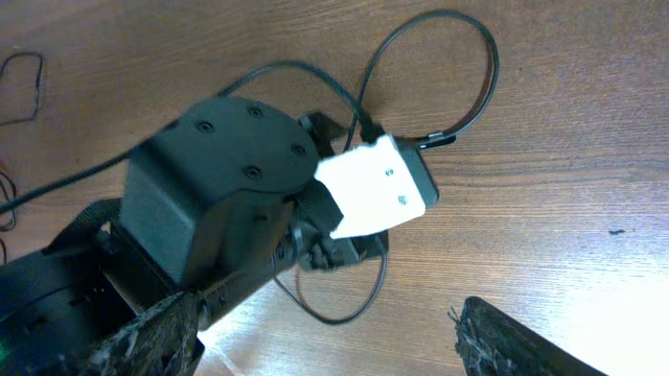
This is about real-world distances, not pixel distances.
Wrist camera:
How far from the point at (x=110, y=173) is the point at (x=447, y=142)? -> Approximately 18.1 in.
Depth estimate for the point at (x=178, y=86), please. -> Approximately 16.5 in.
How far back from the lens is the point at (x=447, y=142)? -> Approximately 12.1 in.
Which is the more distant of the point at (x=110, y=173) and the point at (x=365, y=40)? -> The point at (x=110, y=173).
